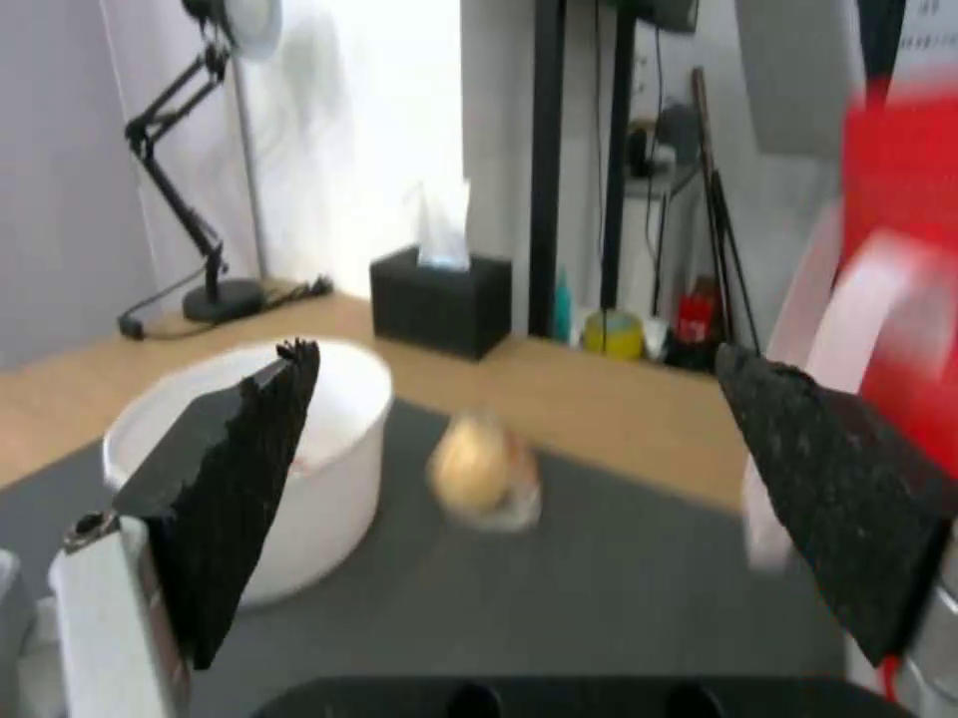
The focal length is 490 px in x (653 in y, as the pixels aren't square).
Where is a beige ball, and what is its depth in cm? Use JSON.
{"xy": [470, 457], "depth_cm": 47.4}
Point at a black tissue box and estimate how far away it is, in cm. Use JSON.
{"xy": [457, 312], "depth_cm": 73.6}
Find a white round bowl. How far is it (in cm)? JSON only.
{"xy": [327, 507], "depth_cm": 39.7}
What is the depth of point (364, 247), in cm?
95.8
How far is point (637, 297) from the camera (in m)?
1.858
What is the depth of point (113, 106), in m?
1.149
